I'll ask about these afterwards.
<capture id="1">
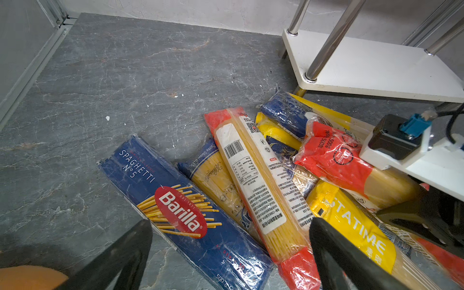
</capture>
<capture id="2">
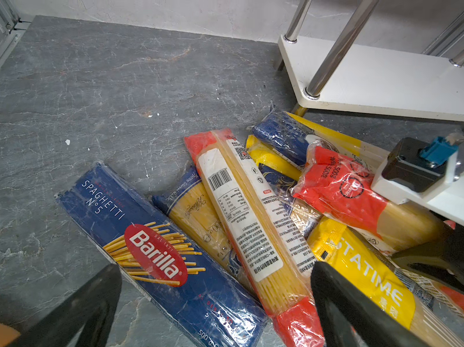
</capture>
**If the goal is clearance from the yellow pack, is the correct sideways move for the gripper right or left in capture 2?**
left

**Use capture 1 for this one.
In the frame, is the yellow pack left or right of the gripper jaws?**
right

